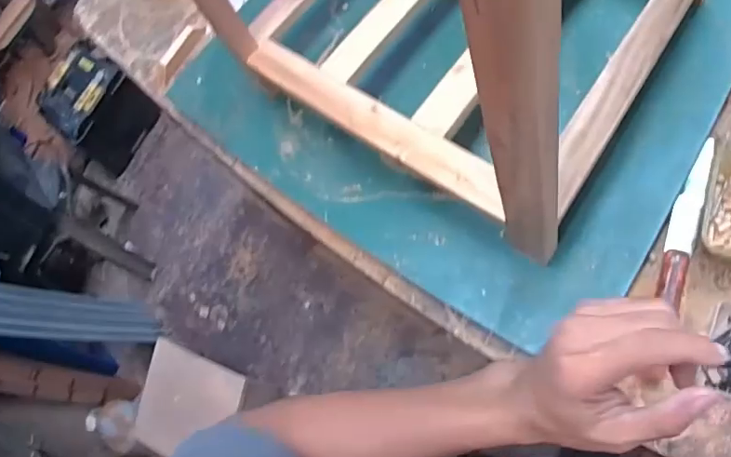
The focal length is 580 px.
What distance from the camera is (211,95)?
77.7 centimetres

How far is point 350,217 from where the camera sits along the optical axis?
0.65 m

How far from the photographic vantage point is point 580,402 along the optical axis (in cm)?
27.7

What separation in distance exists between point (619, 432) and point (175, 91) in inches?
30.05

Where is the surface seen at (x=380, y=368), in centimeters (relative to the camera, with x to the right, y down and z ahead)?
(2.5, 36.8, 150.5)

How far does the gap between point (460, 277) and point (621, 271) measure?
0.547 feet

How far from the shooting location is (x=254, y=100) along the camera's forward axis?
2.419ft

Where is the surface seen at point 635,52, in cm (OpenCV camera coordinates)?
(27.0, -18.0, 51.7)

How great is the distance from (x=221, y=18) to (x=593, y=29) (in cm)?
45.2

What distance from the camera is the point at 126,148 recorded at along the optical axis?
6.553ft

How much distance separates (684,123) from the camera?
0.57 m

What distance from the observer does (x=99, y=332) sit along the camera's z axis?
174.4 cm

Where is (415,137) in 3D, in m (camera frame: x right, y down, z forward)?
(0.049, -0.089, 0.560)

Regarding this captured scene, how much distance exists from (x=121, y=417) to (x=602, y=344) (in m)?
1.52

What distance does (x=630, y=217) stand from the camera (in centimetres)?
55.2

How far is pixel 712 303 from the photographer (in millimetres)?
529
